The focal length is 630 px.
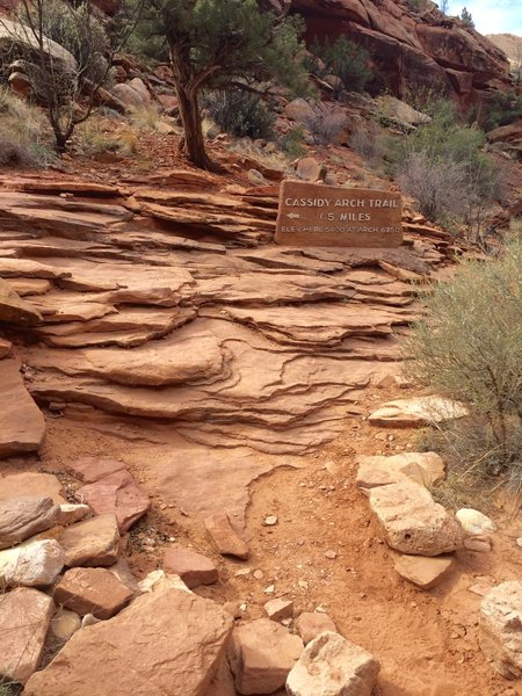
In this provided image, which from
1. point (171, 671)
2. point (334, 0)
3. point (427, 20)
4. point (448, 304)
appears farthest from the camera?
point (427, 20)

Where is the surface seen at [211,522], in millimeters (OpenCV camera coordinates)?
(-262, 927, 3326)

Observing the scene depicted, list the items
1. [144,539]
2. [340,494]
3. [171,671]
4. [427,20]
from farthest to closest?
1. [427,20]
2. [340,494]
3. [144,539]
4. [171,671]

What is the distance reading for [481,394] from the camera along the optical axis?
3881 mm

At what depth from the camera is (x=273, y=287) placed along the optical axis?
6418 millimetres

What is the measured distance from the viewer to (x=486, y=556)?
3.12m

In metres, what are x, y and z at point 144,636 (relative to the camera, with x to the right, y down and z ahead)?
(-0.40, 1.00, 2.17)

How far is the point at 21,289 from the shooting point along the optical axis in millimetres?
4797

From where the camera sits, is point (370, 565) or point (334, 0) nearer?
point (370, 565)

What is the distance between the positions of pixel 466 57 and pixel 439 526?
3202cm

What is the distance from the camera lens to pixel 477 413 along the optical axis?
13.2 ft

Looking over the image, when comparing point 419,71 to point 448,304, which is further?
point 419,71

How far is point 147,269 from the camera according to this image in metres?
6.11

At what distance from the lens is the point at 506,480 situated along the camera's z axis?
3.57 meters

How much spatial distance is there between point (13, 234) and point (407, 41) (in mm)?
27291

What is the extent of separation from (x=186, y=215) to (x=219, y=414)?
384 cm

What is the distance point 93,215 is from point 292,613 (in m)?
5.33

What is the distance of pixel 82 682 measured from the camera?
196 cm

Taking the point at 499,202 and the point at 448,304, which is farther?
the point at 499,202

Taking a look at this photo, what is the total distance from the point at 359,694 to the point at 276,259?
18.3 ft

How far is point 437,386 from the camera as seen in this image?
4.45 m

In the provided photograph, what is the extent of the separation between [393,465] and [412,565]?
0.83 meters

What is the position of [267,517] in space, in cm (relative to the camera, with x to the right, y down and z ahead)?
(4, 96, 355)
